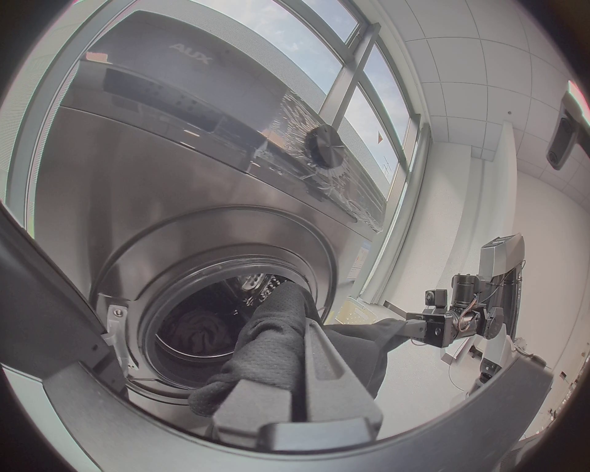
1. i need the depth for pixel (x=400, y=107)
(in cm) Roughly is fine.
145
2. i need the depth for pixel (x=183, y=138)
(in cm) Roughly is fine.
11
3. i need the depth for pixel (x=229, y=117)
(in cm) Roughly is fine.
12
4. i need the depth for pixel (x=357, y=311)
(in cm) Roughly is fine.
95
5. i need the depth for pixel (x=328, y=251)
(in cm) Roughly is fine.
29
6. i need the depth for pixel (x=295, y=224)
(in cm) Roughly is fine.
22
